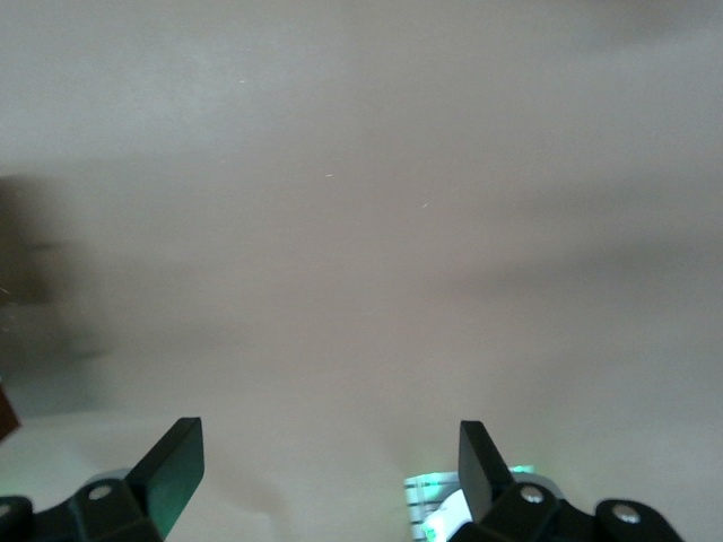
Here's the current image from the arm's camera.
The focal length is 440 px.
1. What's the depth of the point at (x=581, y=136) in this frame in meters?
Close to 0.499 m.
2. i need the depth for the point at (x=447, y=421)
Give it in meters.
Approximately 0.643 m.
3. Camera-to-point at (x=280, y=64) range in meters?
It's about 0.493 m away.
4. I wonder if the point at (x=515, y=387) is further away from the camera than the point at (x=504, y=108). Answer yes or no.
Yes.
